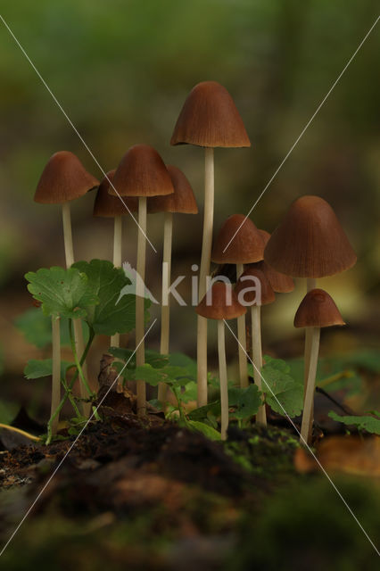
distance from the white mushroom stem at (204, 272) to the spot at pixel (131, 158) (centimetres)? 4.4
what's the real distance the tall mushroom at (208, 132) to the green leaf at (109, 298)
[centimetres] 6.4
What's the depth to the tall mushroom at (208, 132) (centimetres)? 28.1
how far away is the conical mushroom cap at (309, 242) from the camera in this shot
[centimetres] 27.0
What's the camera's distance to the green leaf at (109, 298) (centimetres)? 30.2
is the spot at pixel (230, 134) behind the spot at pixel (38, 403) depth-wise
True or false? false
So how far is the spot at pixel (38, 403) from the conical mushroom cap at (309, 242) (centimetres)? 15.5
